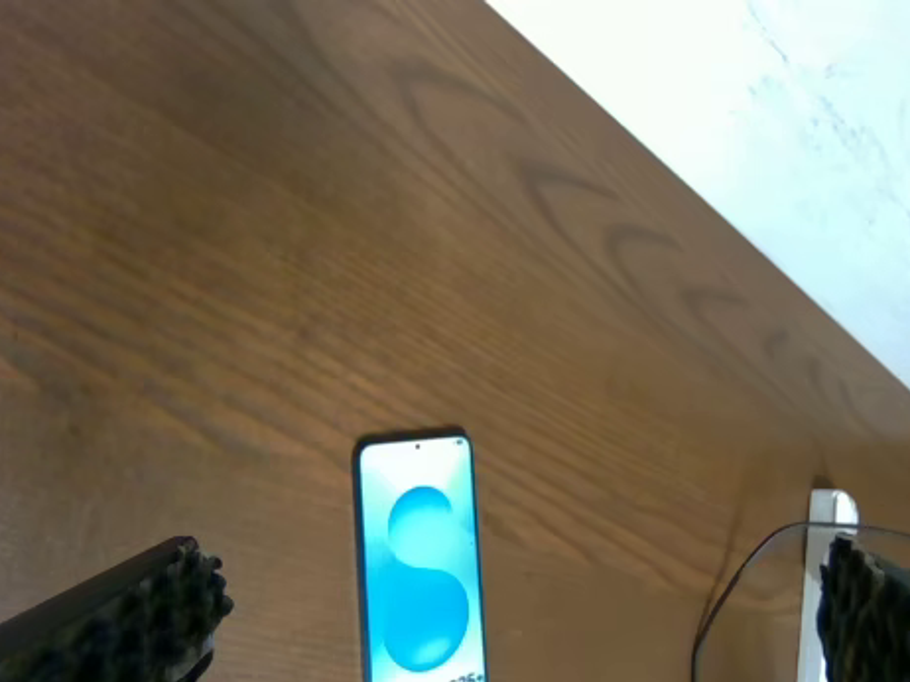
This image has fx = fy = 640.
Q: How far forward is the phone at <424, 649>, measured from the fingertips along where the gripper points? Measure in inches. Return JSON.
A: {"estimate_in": 6.9}
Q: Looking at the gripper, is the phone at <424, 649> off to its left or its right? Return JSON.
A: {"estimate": "left"}
